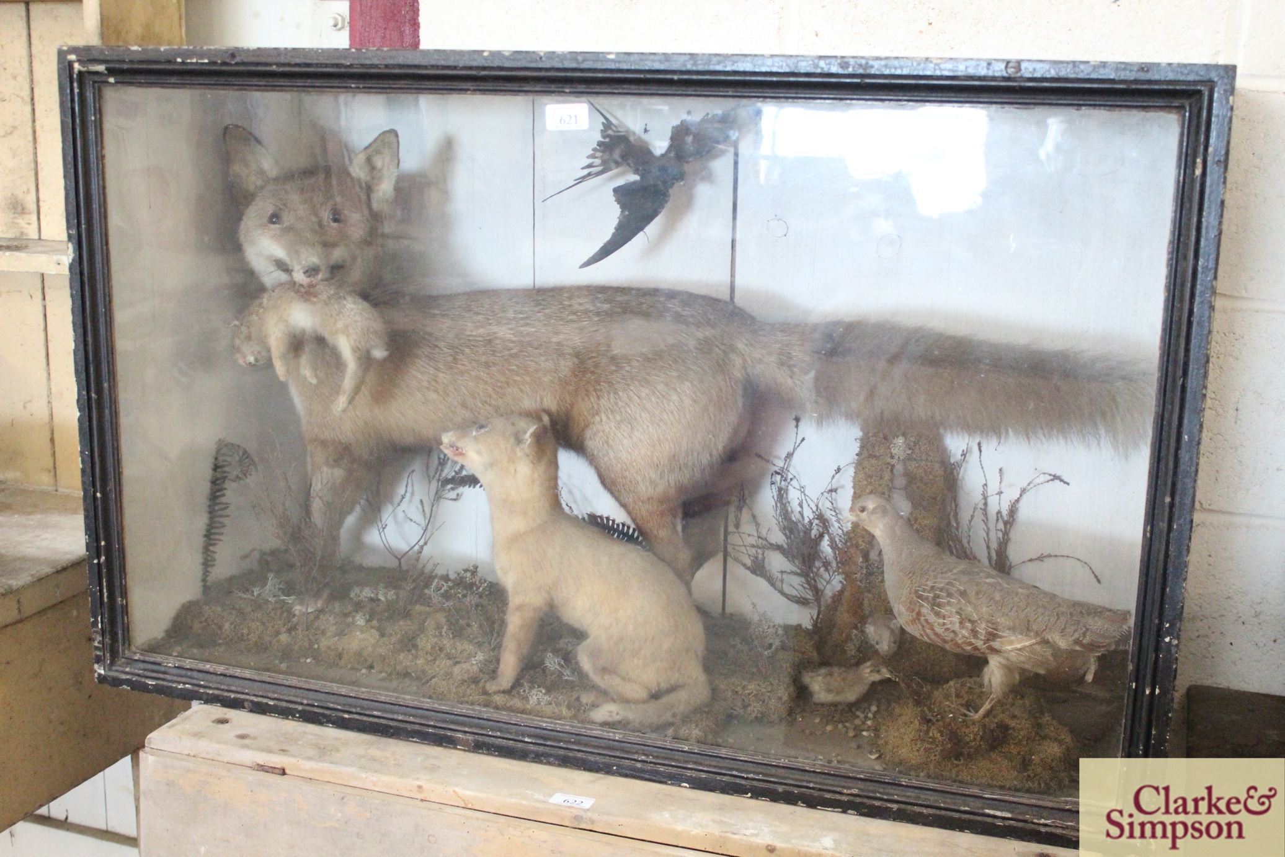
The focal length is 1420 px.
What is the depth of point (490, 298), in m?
1.478
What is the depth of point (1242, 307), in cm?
151.5
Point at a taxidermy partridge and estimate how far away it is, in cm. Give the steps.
Position in the image: (986, 608)
Edge pixels: (849, 515), (1096, 665)
Span in the image = √((1096 − 849)² + (665 − 515)²) = 289 px
Physical span ≈ 27.8 cm
Distance from the camera = focal length × physical span ÷ span in the image = 1420 × 27.8 ÷ 289 = 136.6 cm
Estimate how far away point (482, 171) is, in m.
1.455
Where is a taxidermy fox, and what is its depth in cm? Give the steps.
Position in the image: (630, 368)
Edge pixels: (251, 258), (1144, 425)
Span in the image = √((1144 − 251)² + (425 − 258)²) = 908 px
Physical span ≈ 91.8 cm
Distance from the camera = focal length × physical span ÷ span in the image = 1420 × 91.8 ÷ 908 = 143.6 cm
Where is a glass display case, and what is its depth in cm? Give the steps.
Position in the image: (657, 407)
Edge pixels: (81, 353), (1187, 452)
Span in the image = √((1187 − 81)² + (452 − 353)²) = 1110 px
Physical span ≈ 111.8 cm
Distance from the camera = focal length × physical span ÷ span in the image = 1420 × 111.8 ÷ 1110 = 143.0 cm
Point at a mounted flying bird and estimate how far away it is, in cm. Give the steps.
Position in the image: (653, 166)
Edge pixels: (581, 263), (756, 107)
Span in the image = √((756 − 581)² + (263 − 107)²) = 234 px
Physical span ≈ 22.9 cm
Distance from the camera = focal length × physical span ÷ span in the image = 1420 × 22.9 ÷ 234 = 139.0 cm
